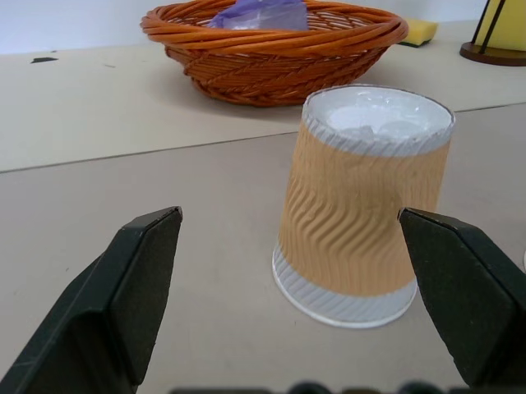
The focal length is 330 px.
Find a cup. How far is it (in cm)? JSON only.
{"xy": [370, 156], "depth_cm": 10.3}
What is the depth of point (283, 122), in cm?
29.8
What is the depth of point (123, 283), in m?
0.06
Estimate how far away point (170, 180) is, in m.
0.23
